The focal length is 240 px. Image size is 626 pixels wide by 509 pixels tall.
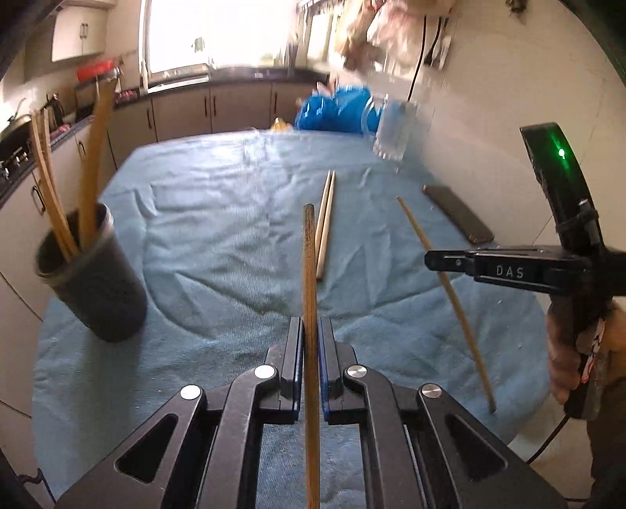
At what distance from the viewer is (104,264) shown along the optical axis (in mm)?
126

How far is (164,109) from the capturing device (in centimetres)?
101.8

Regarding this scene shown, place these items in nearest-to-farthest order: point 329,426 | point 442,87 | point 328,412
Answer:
1. point 328,412
2. point 329,426
3. point 442,87

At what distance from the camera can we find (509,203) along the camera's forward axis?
0.40 m

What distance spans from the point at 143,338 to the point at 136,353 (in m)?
0.02

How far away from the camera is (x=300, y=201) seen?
338 mm

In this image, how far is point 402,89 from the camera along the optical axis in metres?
0.64

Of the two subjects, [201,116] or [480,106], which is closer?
[480,106]

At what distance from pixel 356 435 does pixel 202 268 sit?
0.21 m

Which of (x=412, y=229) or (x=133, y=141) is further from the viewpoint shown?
(x=133, y=141)

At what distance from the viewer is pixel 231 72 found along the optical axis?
108.8 centimetres

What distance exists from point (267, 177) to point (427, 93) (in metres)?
0.60

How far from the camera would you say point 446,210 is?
1.256 ft

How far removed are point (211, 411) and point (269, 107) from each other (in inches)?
60.89

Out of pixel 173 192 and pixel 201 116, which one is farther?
pixel 201 116

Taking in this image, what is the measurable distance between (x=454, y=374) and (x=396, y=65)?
0.95m

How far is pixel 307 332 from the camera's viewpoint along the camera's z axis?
116 mm

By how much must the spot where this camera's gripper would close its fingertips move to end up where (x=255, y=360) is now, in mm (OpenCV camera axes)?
(-45, 45, 50)

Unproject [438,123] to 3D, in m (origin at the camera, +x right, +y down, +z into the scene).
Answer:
(0.374, -0.405, 0.550)

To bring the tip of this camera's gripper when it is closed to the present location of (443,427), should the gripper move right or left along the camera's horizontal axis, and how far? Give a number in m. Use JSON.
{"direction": "right", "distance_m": 0.038}

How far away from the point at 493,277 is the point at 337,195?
0.922 feet

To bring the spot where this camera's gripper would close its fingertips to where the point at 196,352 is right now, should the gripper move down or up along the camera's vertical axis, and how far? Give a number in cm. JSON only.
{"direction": "down", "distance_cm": 4.1}

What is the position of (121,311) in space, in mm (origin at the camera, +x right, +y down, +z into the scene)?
(-159, 42, 152)

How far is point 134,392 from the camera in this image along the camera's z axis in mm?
136

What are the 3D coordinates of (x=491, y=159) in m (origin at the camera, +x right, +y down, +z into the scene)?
(0.432, -0.245, 0.416)

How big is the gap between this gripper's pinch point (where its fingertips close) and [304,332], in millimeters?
14

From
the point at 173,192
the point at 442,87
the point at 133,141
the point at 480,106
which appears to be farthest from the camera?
the point at 133,141
